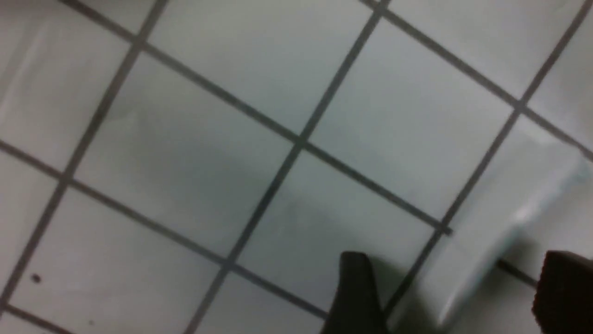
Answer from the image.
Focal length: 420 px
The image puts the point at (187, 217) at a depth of 11.6 cm.
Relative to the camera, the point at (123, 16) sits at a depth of 10.6 cm.
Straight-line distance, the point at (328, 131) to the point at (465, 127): 4.0 cm.
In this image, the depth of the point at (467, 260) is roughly 12.7 cm.
